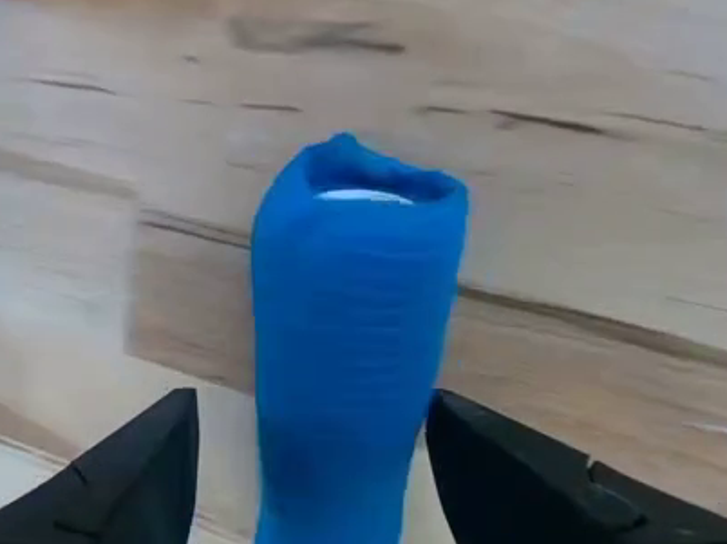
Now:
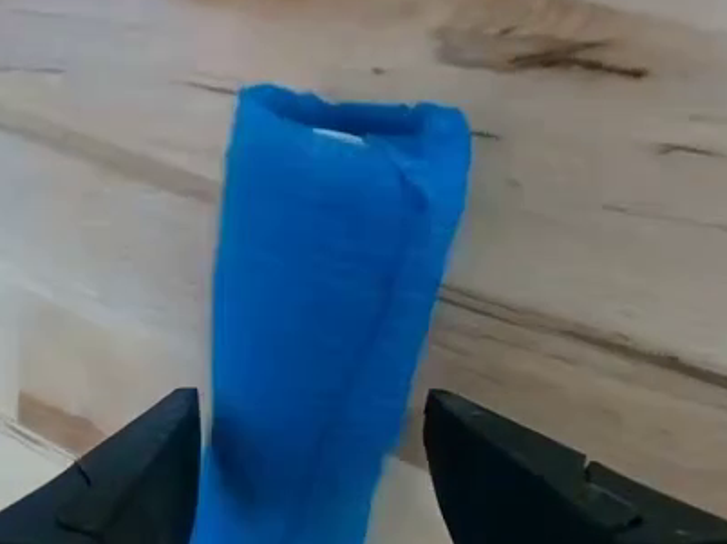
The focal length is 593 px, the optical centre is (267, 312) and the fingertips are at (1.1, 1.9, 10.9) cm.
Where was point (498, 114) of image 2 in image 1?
[294, 89]
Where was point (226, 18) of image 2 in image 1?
[58, 20]
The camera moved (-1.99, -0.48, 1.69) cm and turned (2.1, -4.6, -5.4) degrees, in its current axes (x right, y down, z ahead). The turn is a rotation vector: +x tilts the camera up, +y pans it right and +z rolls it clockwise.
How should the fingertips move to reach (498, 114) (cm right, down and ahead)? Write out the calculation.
Same point in image 1: (294, 89)
Lens distortion: small
Corrected for the turn = (294, 89) rotated by (-2.1, 4.6, 5.4) degrees = (361, 117)
Disparity in x = 361 − 498 = -137 px
Pixels from centre = 361 − 267 = 94 px
Depth = (focal length × move right − pixels from centre × move ahead) / disparity = (593 × (-1.99) − 94 × 1.69) / (-137) = (-1180.07 − 158.86) / (-137) = -1338.93 / (-137) = 9.8 cm
Right of the camera = (x − centre x) × depth / focal length = (498 − 267) × 9.8 / 593 = 3.8 cm
Down from the camera = (y − centre y) × depth / focal length = (114 − 312) × 9.8 / 593 = -3.3 cm
From the fingertips = (right, down, depth) − fingertips = (3.8, -3.3, 9.8) − (1.1, 1.9, 10.9) = (2.7, -5.2, -1.1) cm
If I closed now, would that point be between the fingertips? no
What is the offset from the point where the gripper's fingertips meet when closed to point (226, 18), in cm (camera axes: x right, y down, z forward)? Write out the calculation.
Same point in image 1: (58, 20)
Lens distortion: small
Corrected for the turn = (58, 20) rotated by (-2.1, 4.6, 5.4) degrees = (139, 37)
Disparity in x = 139 − 226 = -87 px
Pixels from centre = 139 − 267 = -128 px
Depth = (focal length × move right − pixels from centre × move ahead) / disparity = (593 × (-1.99) − (-128) × 1.69) / (-87) = (-1180.07 − (-216.32)) / (-87) = -963.75 / (-87) = 11.1 cm
Right of the camera = (x − centre x) × depth / focal length = (226 − 267) × 11.1 / 593 = -0.8 cm
Down from the camera = (y − centre y) × depth / focal length = (18 − 312) × 11.1 / 593 = -5.5 cm
From the fingertips = (right, down, depth) − fingertips = (-0.8, -5.5, 11.1) − (1.1, 1.9, 10.9) = (-1.9, -7.4, 0.2) cm
If I closed now, would that point be between the fingertips? no
